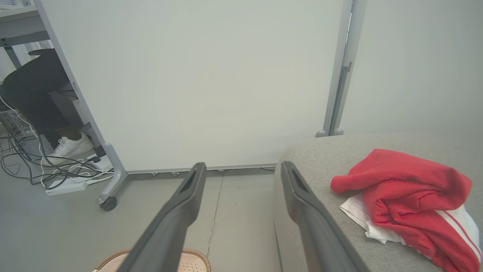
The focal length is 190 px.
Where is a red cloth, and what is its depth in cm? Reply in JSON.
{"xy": [413, 186], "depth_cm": 21.9}
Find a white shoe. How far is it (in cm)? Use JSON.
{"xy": [71, 147], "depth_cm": 123.7}
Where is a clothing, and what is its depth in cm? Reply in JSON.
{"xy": [39, 78], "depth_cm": 105.2}
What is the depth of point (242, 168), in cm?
101.3
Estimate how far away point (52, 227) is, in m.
0.75
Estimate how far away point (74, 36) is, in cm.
60.6
